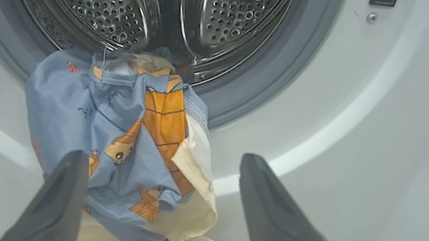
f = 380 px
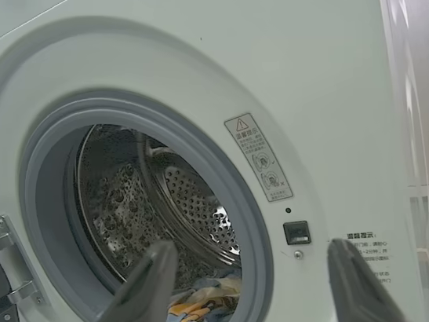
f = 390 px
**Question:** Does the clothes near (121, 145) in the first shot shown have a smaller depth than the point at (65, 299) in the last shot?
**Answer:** Yes

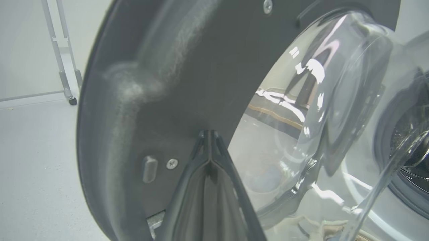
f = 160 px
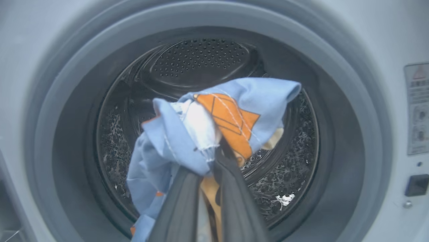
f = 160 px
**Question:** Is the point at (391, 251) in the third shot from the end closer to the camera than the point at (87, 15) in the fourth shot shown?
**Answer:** No

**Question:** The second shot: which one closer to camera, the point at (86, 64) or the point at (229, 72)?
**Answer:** The point at (229, 72)

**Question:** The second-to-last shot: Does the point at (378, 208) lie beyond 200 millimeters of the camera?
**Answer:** Yes

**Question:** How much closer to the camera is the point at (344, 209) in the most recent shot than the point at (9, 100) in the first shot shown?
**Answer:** 220 millimeters

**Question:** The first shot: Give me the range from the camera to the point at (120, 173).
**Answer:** ~355 millimeters

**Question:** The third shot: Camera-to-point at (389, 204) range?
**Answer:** ~338 millimeters

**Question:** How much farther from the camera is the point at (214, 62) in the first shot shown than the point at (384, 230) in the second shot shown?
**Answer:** 129 millimeters

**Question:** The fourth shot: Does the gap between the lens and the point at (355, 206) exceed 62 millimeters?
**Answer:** Yes

